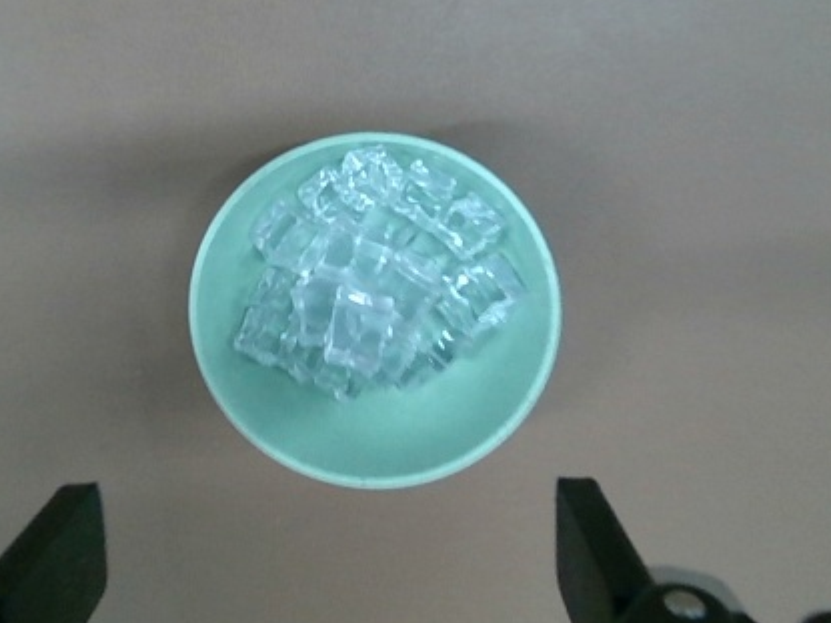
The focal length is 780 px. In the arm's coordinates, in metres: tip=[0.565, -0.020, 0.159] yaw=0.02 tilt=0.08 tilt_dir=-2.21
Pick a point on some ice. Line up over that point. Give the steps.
Ice: at (471, 229)
Going straight down, the gripper lands at: (366, 303)
Error right in the image ≈ 0.041 m
Error up in the image ≈ 0.029 m
Image right, in the arm's axes = (cos(yaw), sin(yaw)) = (cos(0.02), sin(0.02)) = (1.000, 0.020)
Image up, in the arm's axes = (-sin(yaw), cos(yaw)) = (-0.020, 1.000)
Move = error right × image right + error up × image up = 0.041 × (1.000, 0.020) + 0.029 × (-0.020, 1.000) = (0.040, 0.030) m
Goal = tip + move = (0.565, -0.020) + (0.040, 0.030) = (0.605, 0.010) m
Length of the move = √(0.040² + 0.030²) = 0.050 m
Already lined up (within 0.02 m)? 0.050 ≥ 0.02, so no
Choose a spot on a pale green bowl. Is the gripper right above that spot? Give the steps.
Pale green bowl: at (387, 439)
Going straight down, the gripper lands at: (366, 303)
Error right in the image ≈ 0.007 m
Error up in the image ≈ -0.054 m
Image right, in the arm's axes = (cos(yaw), sin(yaw)) = (cos(0.02), sin(0.02)) = (1.000, 0.020)
Image up, in the arm's axes = (-sin(yaw), cos(yaw)) = (-0.020, 1.000)
Move = error right × image right + error up × image up = 0.007 × (1.000, 0.020) + (-0.054) × (-0.020, 1.000) = (0.008, -0.054) m
Goal = tip + move = (0.565, -0.020) + (0.008, -0.054) = (0.573, -0.074) m
Length of the move = √(0.008² + (-0.054)²) = 0.055 m
Lined up (within 0.02 m)? 0.055 ≥ 0.02, so no
